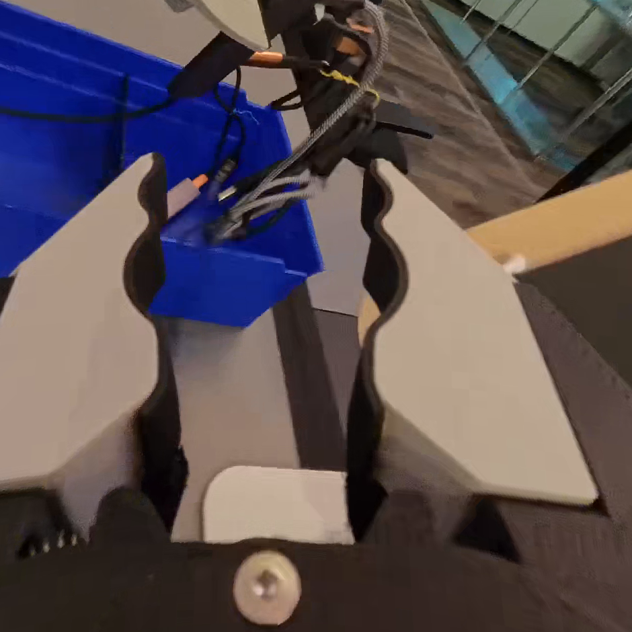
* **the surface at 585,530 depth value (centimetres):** 6.7
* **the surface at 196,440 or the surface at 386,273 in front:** surface at 386,273
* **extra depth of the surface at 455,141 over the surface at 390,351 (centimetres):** 295.6
